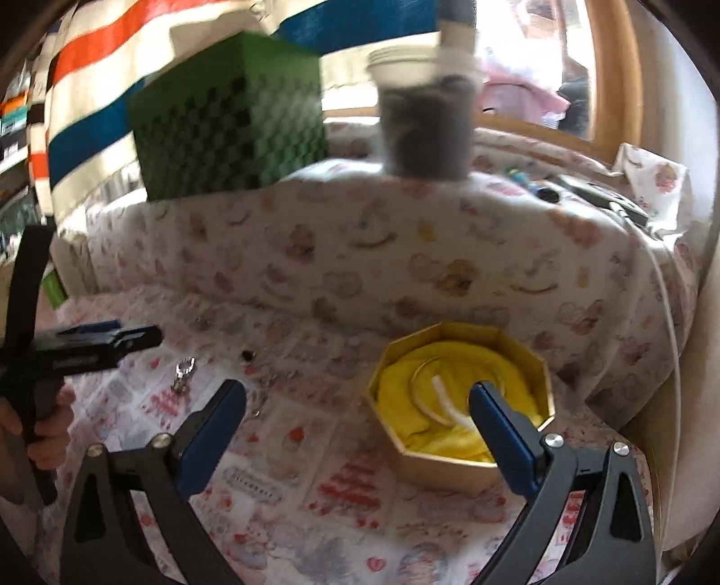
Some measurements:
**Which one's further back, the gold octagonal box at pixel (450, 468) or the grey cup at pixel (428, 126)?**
the grey cup

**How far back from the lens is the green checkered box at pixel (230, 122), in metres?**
about 0.155 m

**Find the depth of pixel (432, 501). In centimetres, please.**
about 13.2 cm

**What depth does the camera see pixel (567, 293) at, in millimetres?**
about 171 mm

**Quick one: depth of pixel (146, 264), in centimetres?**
about 33.5 cm

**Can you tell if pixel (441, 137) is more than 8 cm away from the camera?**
yes

